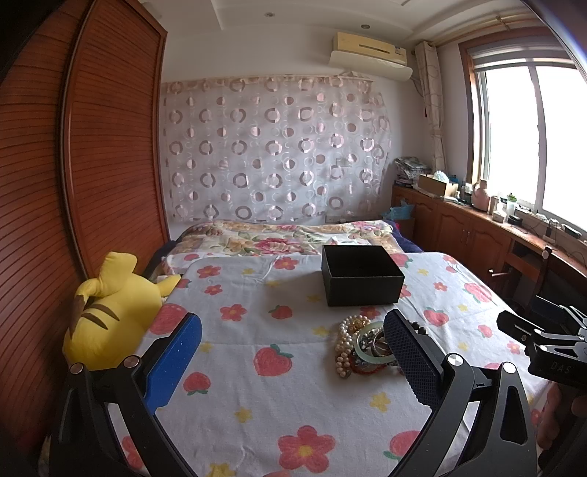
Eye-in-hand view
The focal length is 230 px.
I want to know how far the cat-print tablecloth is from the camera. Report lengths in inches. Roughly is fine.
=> Cat-print tablecloth not visible.
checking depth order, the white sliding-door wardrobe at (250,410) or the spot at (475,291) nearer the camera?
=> Not in the image.
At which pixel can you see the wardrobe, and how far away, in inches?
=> (109,165), 25 in
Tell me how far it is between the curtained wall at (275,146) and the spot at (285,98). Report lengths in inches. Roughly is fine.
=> 20
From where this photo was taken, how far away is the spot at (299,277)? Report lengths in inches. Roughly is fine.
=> 18
